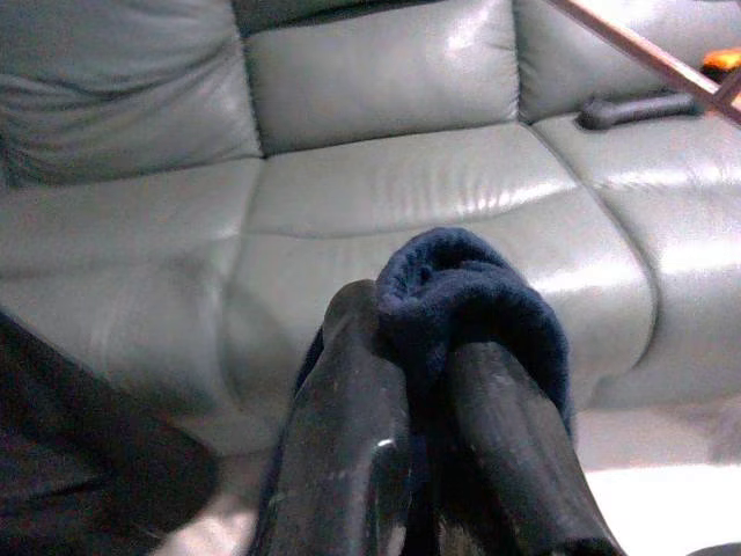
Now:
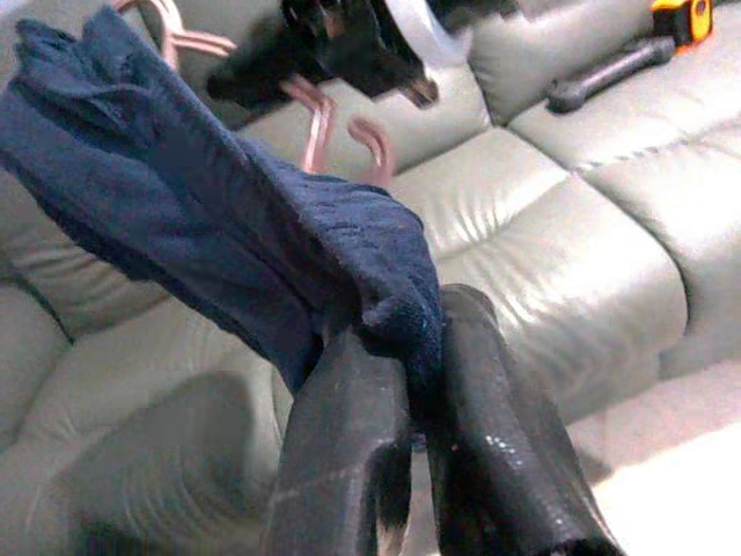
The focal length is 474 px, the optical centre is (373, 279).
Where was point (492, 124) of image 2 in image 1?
[518, 119]
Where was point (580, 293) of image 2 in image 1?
[560, 293]
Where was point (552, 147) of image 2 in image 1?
[570, 157]
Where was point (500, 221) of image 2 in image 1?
[501, 205]
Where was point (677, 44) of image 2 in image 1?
[713, 103]
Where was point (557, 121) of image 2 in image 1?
[582, 135]
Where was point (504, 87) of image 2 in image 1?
[541, 86]
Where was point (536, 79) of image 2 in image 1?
[574, 90]
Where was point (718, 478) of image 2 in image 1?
[611, 509]
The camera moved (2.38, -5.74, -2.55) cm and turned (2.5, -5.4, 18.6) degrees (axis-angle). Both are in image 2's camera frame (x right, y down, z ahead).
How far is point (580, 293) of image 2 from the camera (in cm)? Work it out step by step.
Match in image 1: (560, 293)
Lens distortion: small
Without the rotation = (560, 293) rotated by (-2.5, 5.4, -18.6) degrees = (611, 244)
Disparity in y = 244 - 293 = -49 px
Pixels from centre = 244 - 279 = -35 px
Depth = (focal length * move down - pixels from centre * move ahead) / disparity = (474 * (-5.74) - (-35) * (-2.55)) / (-49) = (-2720.76 - 89.25) / (-49) = -2810.01 / (-49) = 57.3 cm
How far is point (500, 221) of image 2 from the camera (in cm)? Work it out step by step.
Match in image 1: (501, 205)
Lens distortion: small
Without the rotation = (501, 205) rotated by (-2.5, 5.4, -18.6) degrees = (520, 179)
Disparity in y = 179 - 221 = -42 px
Pixels from centre = 179 - 279 = -100 px
Depth = (focal length * move down - pixels from centre * move ahead) / disparity = (474 * (-5.74) - (-100) * (-2.55)) / (-42) = (-2720.76 - 255) / (-42) = -2975.76 / (-42) = 70.9 cm
